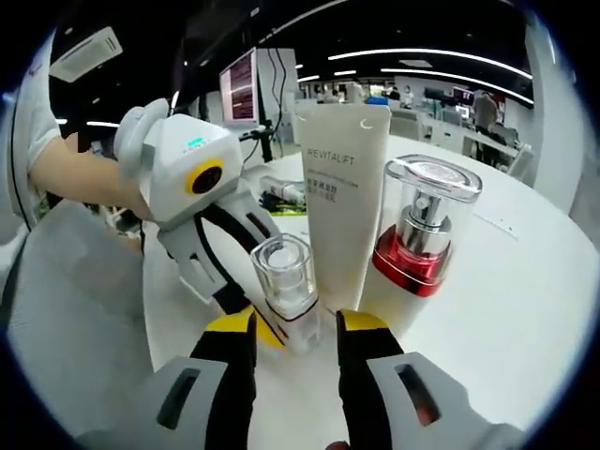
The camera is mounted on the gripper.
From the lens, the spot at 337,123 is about 8.4 cm away.
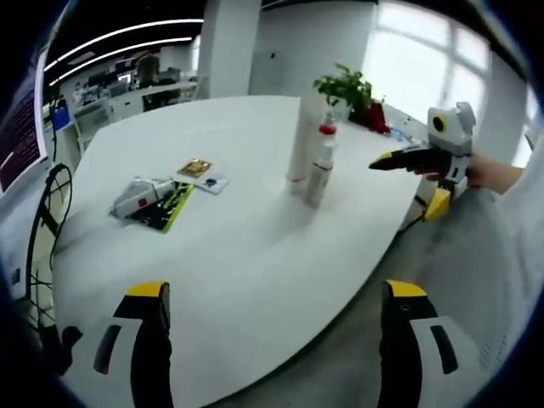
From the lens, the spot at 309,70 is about 230.8 cm away.
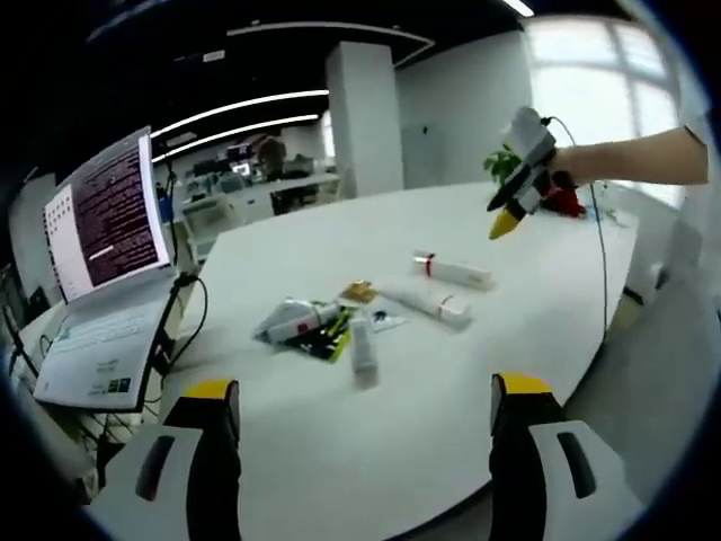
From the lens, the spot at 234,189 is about 343.7 cm away.
